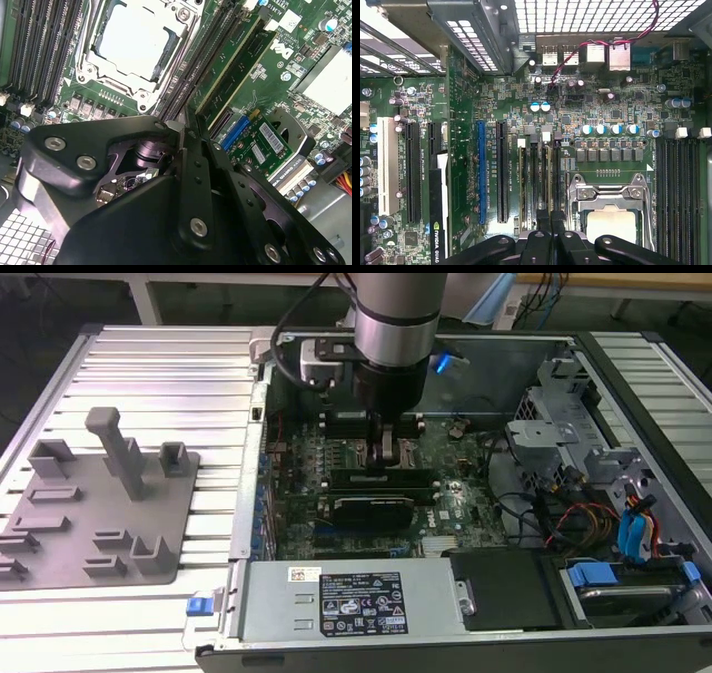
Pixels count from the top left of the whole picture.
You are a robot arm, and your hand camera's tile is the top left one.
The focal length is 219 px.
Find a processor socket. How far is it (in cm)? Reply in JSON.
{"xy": [132, 42], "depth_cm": 16.0}
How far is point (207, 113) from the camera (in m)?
0.18
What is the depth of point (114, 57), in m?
0.17
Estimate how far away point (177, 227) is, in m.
0.06
